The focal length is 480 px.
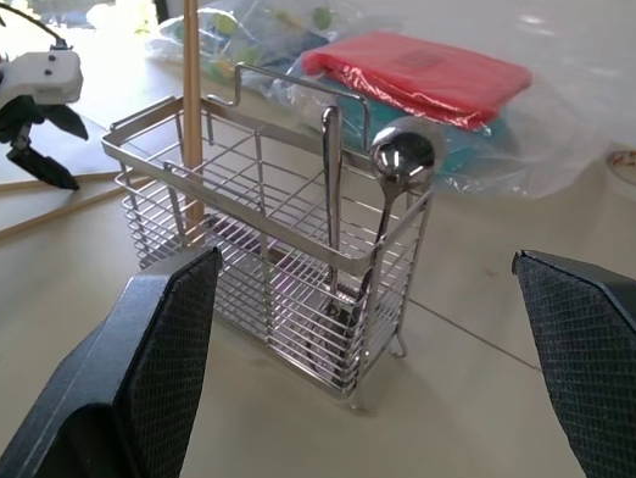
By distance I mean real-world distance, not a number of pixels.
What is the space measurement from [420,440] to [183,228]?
0.713 feet

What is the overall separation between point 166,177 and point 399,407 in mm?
214

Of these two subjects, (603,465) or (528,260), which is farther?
(528,260)

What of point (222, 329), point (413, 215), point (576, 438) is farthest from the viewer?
point (222, 329)

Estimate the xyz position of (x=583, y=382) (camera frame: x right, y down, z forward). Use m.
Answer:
(0.042, 0.023, 0.078)

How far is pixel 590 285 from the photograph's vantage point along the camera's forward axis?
7.7cm

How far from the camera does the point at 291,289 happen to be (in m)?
0.384

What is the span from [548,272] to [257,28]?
2.298 ft

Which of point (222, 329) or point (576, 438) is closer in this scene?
point (576, 438)

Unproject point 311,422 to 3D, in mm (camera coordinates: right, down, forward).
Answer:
(-5, 120, 315)

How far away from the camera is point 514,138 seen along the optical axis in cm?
51.4

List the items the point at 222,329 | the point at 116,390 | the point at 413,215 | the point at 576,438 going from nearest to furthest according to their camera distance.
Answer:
the point at 116,390 → the point at 576,438 → the point at 413,215 → the point at 222,329

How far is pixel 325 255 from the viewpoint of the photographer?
23.1 cm

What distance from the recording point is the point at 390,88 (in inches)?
20.58

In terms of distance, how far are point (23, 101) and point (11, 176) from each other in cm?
12.8

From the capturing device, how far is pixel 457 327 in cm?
38.0

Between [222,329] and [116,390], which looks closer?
[116,390]

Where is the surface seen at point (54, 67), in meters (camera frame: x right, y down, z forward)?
(-0.239, -0.156, 0.420)

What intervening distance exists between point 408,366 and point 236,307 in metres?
0.132

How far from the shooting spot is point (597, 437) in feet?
0.242

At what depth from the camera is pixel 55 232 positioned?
0.451 metres

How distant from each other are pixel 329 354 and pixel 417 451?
0.267 feet

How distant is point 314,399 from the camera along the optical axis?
0.329 m
